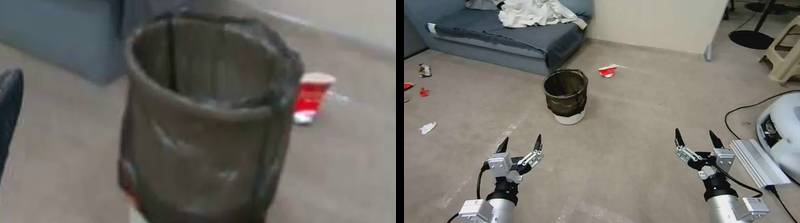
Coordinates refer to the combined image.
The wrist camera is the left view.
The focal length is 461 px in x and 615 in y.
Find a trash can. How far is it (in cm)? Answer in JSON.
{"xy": [202, 148], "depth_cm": 53.7}
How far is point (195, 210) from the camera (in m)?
0.573
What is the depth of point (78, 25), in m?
1.069
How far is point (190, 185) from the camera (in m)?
0.561
